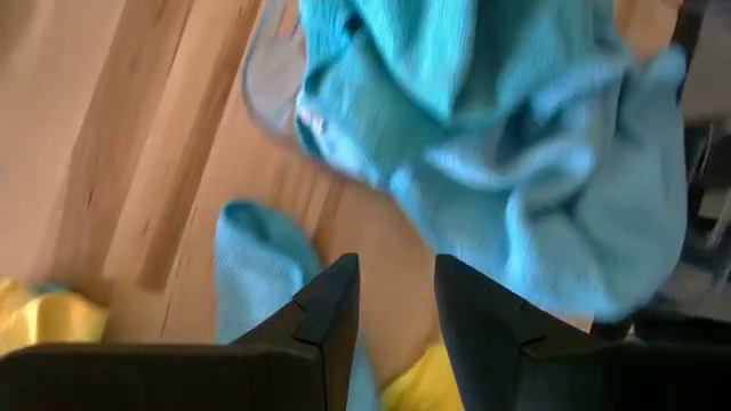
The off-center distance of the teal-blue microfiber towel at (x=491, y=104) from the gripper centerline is 5 cm right.
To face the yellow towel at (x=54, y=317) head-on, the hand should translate 19 cm left and 8 cm down.
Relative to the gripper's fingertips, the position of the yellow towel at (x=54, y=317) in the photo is lower.
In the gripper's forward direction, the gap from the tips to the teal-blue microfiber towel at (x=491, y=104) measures 8 cm.
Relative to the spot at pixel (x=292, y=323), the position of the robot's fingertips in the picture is higher.
